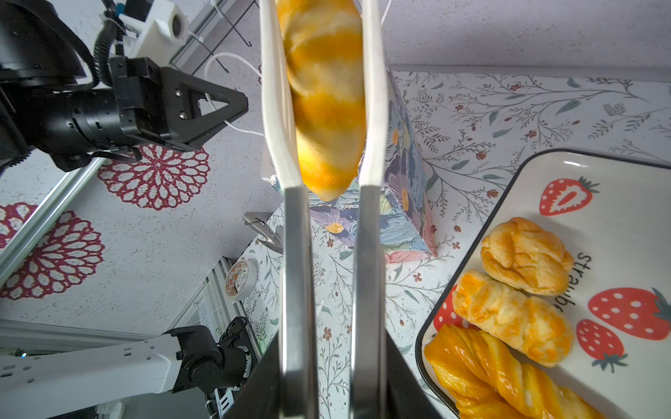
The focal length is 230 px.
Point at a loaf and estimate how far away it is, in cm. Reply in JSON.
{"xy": [520, 319], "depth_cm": 24.9}
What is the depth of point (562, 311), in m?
0.267
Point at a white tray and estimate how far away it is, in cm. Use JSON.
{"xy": [602, 224], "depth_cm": 28.2}
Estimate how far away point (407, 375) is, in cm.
6.7
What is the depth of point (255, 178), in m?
0.677
